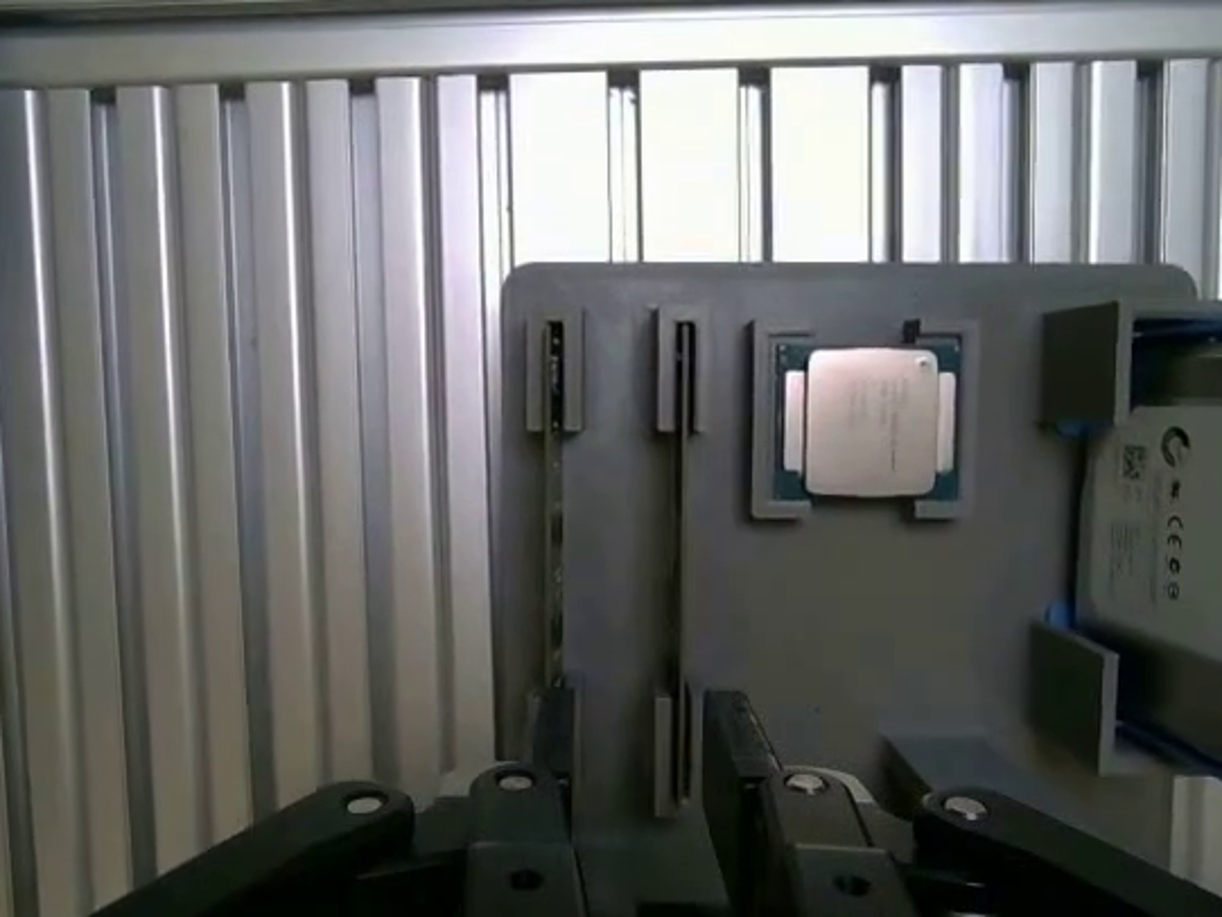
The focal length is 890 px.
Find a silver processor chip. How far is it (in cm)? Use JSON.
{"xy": [873, 396], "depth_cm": 25.1}
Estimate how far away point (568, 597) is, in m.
0.270
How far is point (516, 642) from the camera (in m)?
0.276
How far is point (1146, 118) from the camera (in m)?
0.273
